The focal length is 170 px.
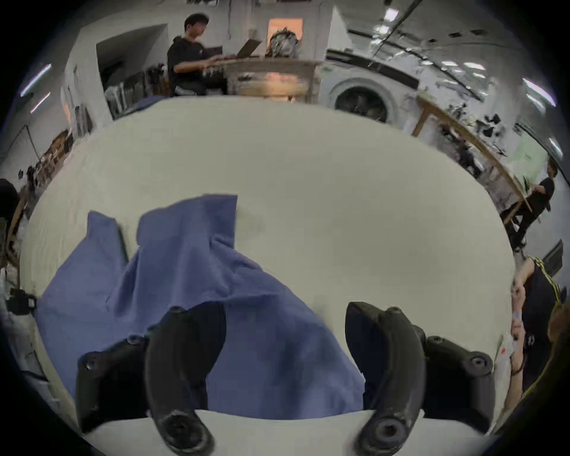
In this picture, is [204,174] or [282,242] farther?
[204,174]

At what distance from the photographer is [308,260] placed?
17.5 centimetres

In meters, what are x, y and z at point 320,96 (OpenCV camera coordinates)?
(0.227, -0.833, 0.843)

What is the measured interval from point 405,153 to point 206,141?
494mm

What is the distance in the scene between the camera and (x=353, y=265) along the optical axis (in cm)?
17.4

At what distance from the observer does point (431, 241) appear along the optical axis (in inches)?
7.73

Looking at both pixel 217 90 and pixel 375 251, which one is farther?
pixel 217 90

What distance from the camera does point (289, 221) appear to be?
20.0 centimetres

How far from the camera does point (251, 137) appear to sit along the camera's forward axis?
31.3cm

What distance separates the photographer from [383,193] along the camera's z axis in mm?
242

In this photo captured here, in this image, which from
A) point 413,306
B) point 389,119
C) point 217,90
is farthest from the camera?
point 217,90

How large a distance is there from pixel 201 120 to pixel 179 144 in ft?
0.45

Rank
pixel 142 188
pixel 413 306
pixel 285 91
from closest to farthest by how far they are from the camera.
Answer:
pixel 413 306, pixel 142 188, pixel 285 91

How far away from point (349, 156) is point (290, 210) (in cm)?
19.1

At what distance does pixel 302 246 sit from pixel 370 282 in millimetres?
87

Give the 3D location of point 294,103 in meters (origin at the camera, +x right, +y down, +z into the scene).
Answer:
(0.035, -0.449, 0.500)

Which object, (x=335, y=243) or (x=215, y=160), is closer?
(x=335, y=243)

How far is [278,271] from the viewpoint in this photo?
167mm

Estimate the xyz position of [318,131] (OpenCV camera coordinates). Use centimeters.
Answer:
(7.8, -22.8, 35.2)

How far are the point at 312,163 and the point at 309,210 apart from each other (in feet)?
0.34

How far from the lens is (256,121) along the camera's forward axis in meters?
0.36

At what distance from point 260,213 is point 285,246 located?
0.172 feet

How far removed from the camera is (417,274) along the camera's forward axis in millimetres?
171
